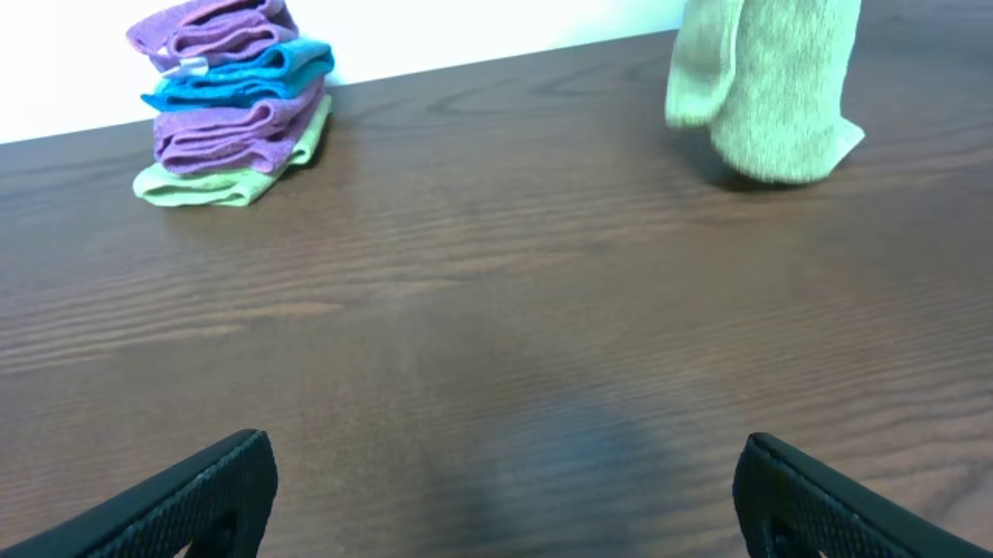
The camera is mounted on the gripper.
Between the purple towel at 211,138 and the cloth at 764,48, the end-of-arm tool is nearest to the cloth.
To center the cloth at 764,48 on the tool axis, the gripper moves 163 mm right and 65 mm up.
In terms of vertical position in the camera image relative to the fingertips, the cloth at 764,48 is further up.
